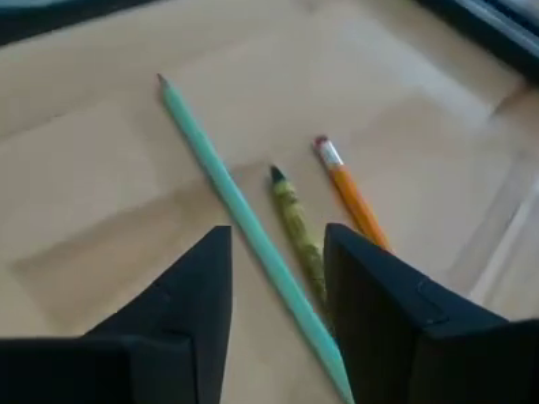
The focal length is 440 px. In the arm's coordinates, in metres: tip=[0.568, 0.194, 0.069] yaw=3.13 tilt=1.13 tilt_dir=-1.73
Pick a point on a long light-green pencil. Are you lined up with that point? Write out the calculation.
Long light-green pencil: pixel (247, 221)
Where the gripper would land if it went straight down: (211, 337)
Error right in the image: about 0.011 m
Error up in the image: about 0.047 m
Image right, in the arm's axes = (cos(yaw), sin(yaw)) = (cos(3.13), sin(3.13)) = (-1.000, 0.012)
Image up, in the arm's axes = (-sin(yaw), cos(yaw)) = (-0.012, -1.000)
Move = error right * image right + error up * image up = 0.011 * (-1.000, 0.012) + 0.047 * (-0.012, -1.000) = (-0.012, -0.047) m
New position = tip + move = (0.568, 0.194) + (-0.012, -0.047) = (0.556, 0.147) m
Distance to move = sqrt((-0.012)^2 + (-0.047)^2) = 0.049 m
Lined up (within 0.02 m)? 0.049 >= 0.02, so no
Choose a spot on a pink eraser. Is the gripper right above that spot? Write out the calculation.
Pink eraser: pixel (323, 139)
Where the gripper would land if it went straight down: (211, 337)
Error right in the image: about 0.052 m
Error up in the image: about 0.103 m
Image right, in the arm's axes = (cos(yaw), sin(yaw)) = (cos(3.13), sin(3.13)) = (-1.000, 0.012)
Image up, in the arm's axes = (-sin(yaw), cos(yaw)) = (-0.012, -1.000)
Move = error right * image right + error up * image up = 0.052 * (-1.000, 0.012) + 0.103 * (-0.012, -1.000) = (-0.053, -0.102) m
New position = tip + move = (0.568, 0.194) + (-0.053, -0.102) = (0.515, 0.092) m
Distance to move = sqrt((-0.053)^2 + (-0.102)^2) = 0.115 m
Lined up (within 0.02 m)? 0.115 >= 0.02, so no
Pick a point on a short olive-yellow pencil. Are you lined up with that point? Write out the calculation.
Short olive-yellow pencil: pixel (294, 227)
Where the gripper would land if it went straight down: (211, 337)
Error right in the image: about 0.033 m
Error up in the image: about 0.048 m
Image right, in the arm's axes = (cos(yaw), sin(yaw)) = (cos(3.13), sin(3.13)) = (-1.000, 0.012)
Image up, in the arm's axes = (-sin(yaw), cos(yaw)) = (-0.012, -1.000)
Move = error right * image right + error up * image up = 0.033 * (-1.000, 0.012) + 0.048 * (-0.012, -1.000) = (-0.034, -0.048) m
New position = tip + move = (0.568, 0.194) + (-0.034, -0.048) = (0.534, 0.146) m
Distance to move = sqrt((-0.034)^2 + (-0.048)^2) = 0.059 m
Lined up (within 0.02 m)? 0.059 >= 0.02, so no
